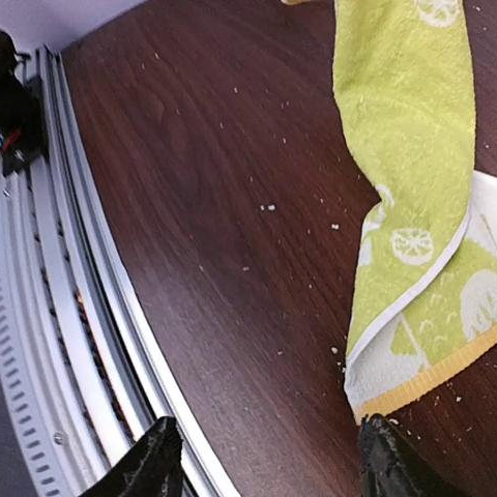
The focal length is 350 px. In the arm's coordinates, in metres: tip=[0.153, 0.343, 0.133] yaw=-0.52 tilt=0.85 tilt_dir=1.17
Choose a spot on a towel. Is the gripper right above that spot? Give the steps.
Towel: at (443, 258)
Spot straight below the gripper: (298, 413)
Offset right in the picture ≈ 0.104 m
Offset up in the picture ≈ 0.094 m
Picture right, in the arm's axes = (cos(yaw), sin(yaw)) = (cos(-0.52), sin(-0.52)) = (0.868, -0.497)
Picture up, in the arm's axes = (-sin(yaw), cos(yaw)) = (0.497, 0.868)
Move = offset right · picture right + offset up · picture up = 0.104 · (0.868, -0.497) + 0.094 · (0.497, 0.868) = (0.137, 0.030) m
Goal = tip + move = (0.153, 0.343) + (0.137, 0.030) = (0.290, 0.373) m
Distance to move = √(0.137² + 0.030²) = 0.140 m
Lined up (within 0.02 m)? 0.140 ≥ 0.02, so no
